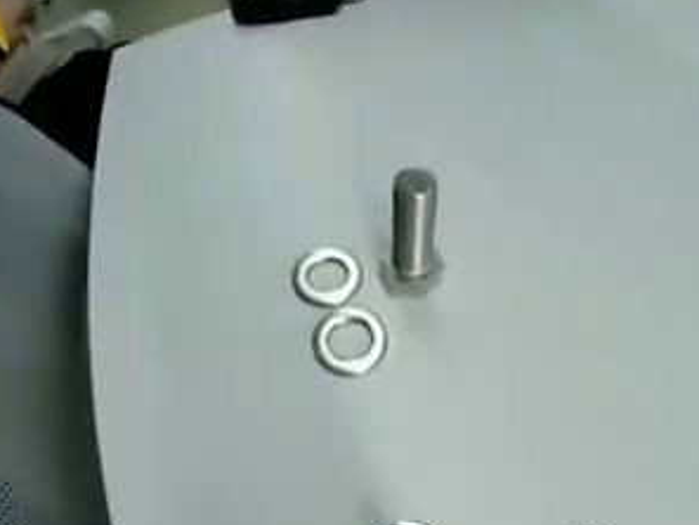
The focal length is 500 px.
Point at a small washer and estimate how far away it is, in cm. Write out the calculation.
Location: (334, 296)
Edges: (294, 277), (360, 277)
Apparent size = 360 - 294 = 66 px
Actual size ≈ 3.5 cm
Distance from the camera = focal length · actual size / apparent size = 500 · 3.5 / 66 = 26.5 cm
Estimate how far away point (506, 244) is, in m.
0.272
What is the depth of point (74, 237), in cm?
29.4
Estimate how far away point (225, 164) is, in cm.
31.0
